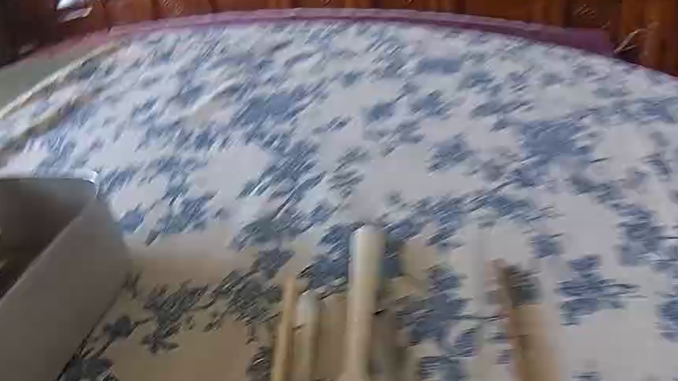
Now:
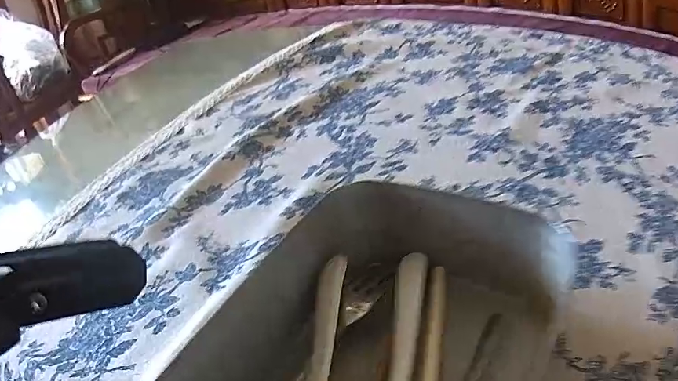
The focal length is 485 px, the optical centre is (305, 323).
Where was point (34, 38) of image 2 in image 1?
out of view
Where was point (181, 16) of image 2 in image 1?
[16, 42]
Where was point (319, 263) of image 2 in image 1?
out of view
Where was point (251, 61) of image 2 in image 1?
[31, 86]
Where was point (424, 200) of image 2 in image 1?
[33, 186]
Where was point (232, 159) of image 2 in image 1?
out of view
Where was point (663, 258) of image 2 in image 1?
[271, 197]
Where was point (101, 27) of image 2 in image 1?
out of view
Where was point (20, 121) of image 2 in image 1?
out of view
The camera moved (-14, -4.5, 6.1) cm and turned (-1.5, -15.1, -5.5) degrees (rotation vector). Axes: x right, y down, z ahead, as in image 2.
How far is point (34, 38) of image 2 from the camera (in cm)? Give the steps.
Match in image 1: out of view, so can't triangulate
Depth: about 141.5 cm
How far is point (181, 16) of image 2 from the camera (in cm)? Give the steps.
Match in image 1: (16, 42)
Lens distortion: too large to triangulate
Depth: about 158.5 cm
